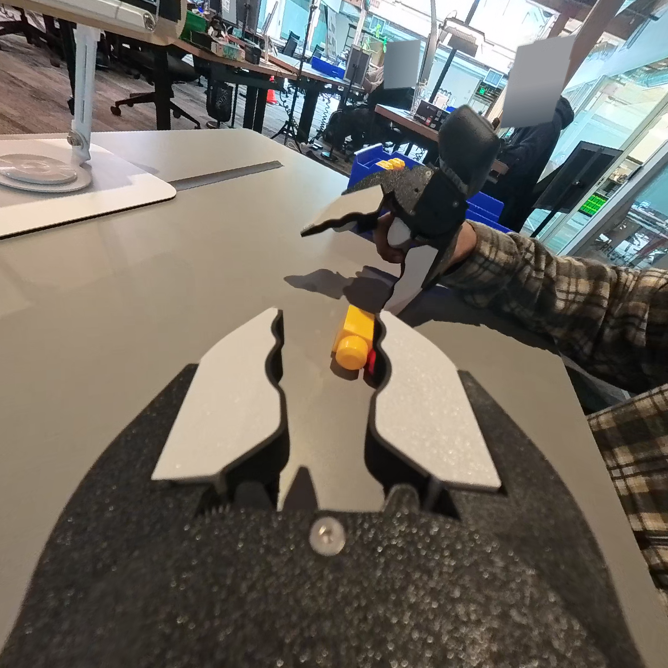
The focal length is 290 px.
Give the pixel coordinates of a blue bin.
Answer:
(371, 162)

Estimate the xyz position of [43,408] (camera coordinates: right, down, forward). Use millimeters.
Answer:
(-164, 42, 163)

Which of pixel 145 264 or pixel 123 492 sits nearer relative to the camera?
pixel 123 492

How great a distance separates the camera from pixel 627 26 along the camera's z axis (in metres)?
4.444

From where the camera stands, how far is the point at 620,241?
330.4 cm

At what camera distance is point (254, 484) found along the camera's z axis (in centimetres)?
6.0

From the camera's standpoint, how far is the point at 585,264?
15.83 inches

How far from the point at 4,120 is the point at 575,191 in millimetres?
3298

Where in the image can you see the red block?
(370,362)

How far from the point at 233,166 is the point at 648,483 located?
0.707 m

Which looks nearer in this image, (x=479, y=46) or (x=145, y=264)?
(x=145, y=264)

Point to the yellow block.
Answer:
(353, 339)

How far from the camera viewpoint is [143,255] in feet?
0.919

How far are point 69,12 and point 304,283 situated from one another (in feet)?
0.940

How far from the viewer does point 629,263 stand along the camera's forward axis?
3192mm

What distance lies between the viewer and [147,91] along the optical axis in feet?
10.306

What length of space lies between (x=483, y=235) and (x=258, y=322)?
0.338 metres

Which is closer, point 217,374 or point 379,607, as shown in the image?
point 379,607

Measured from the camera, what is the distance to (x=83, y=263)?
0.248 m

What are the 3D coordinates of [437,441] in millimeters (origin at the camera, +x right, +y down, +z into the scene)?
(25, 26, 71)
